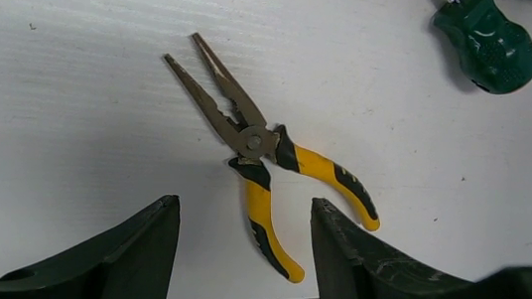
The axial distance from the jaws to the pliers is 5.4 centimetres.
The side offset from the fingertips to the stubby green-handled screwdriver at (495, 48) works out to 12.7 centimetres to the right.
Projected onto the approach axis, the distance from the fingertips to the stubby green-handled screwdriver at (495, 48) comes to 9.0 centimetres.
